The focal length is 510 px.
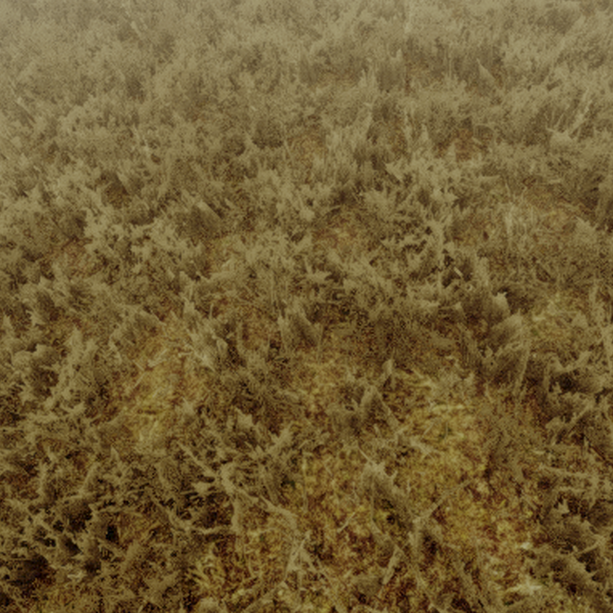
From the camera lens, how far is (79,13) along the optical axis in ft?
18.2

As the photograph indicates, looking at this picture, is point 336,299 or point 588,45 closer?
point 336,299

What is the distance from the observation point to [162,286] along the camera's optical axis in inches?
139

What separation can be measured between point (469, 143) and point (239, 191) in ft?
5.88

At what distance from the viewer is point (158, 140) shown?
13.2 ft

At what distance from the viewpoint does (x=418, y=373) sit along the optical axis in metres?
3.10

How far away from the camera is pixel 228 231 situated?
3.74 metres

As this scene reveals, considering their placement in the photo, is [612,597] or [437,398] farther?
[437,398]

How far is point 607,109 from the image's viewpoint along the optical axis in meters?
3.82

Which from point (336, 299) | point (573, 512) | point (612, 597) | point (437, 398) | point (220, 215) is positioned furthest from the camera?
point (220, 215)

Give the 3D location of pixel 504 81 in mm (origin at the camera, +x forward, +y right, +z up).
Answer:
(4066, 1530, 1787)

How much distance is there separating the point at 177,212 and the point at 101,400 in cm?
135

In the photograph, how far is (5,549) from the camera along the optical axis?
2.45 metres

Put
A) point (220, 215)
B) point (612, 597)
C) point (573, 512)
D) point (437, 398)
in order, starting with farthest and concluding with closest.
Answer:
point (220, 215) → point (437, 398) → point (573, 512) → point (612, 597)

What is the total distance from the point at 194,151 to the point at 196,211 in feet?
1.41

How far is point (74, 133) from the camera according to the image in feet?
13.6

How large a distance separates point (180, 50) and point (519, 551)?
4029 mm

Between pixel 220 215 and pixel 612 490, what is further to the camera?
pixel 220 215

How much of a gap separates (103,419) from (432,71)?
3.82 metres

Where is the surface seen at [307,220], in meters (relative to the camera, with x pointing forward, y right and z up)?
(3.22, -0.01, 0.55)

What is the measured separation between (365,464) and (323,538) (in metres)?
0.44

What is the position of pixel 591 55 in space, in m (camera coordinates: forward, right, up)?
(3.94, 2.10, 1.90)

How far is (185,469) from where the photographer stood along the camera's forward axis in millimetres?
2532
